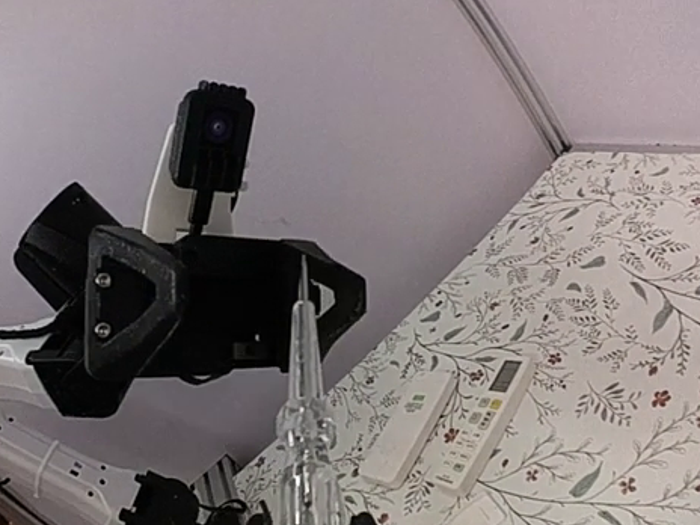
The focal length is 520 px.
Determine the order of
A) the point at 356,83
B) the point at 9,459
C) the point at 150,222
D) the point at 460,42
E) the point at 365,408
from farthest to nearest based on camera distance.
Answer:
1. the point at 460,42
2. the point at 356,83
3. the point at 365,408
4. the point at 9,459
5. the point at 150,222

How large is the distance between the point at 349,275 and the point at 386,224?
0.533m

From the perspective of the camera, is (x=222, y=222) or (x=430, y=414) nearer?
(x=222, y=222)

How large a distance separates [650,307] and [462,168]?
1.308ft

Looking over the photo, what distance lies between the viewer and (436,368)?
58.2cm

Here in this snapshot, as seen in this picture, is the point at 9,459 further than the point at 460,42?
No

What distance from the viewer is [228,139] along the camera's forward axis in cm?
24.8

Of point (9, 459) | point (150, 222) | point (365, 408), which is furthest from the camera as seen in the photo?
point (365, 408)

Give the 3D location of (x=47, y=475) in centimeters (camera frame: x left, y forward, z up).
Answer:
(29.0, 41.0, -20.9)

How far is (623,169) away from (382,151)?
13.35 inches

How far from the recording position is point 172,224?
0.260 m

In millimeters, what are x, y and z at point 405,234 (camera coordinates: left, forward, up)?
(-81, 751, 41)

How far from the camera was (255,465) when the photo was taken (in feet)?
2.120

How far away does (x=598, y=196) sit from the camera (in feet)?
2.040

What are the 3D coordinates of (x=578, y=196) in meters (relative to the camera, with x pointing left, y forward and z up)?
(-0.312, 0.653, 0.089)

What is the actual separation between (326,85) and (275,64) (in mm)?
76

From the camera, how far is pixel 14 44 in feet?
1.677

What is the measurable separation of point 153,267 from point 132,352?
0.037 metres

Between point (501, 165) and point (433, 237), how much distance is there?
0.169 metres

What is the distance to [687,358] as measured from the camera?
36.6 centimetres

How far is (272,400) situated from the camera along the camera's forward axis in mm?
715

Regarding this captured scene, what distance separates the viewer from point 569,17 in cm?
59.8

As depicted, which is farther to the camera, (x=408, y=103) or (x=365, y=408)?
(x=408, y=103)
